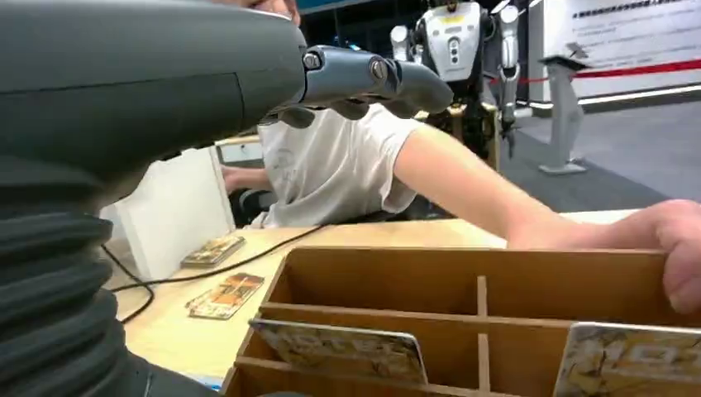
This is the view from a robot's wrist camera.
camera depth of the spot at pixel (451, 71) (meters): 1.5
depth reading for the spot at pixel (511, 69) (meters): 1.6
